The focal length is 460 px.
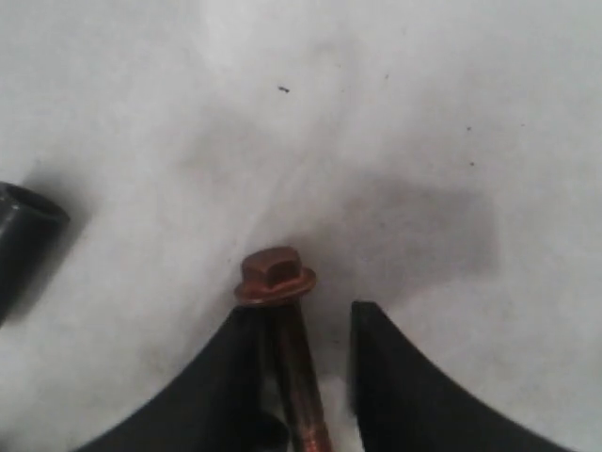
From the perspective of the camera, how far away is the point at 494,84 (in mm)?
126

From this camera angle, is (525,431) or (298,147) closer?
(525,431)

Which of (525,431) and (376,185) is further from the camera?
(376,185)

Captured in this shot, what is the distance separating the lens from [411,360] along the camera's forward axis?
3.38 inches

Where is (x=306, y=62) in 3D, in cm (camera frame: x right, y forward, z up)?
(0.1, 11.9, 3.7)

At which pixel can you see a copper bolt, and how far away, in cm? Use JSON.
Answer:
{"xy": [281, 312], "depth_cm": 11.4}

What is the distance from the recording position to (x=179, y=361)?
0.121m

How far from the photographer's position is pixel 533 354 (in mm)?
136

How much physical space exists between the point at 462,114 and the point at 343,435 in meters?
0.094

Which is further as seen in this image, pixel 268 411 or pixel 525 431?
pixel 268 411

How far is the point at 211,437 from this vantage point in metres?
0.064

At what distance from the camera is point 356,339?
10.8cm

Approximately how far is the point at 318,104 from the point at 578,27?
75 millimetres

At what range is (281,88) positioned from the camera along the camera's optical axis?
119 mm

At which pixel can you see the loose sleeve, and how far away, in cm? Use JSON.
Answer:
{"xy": [23, 241], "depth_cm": 10.0}

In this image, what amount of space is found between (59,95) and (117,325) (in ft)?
0.189

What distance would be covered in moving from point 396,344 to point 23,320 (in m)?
0.089

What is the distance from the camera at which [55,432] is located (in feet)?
0.386

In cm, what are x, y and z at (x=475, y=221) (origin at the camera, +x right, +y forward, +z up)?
(4.8, 12.9, -0.4)
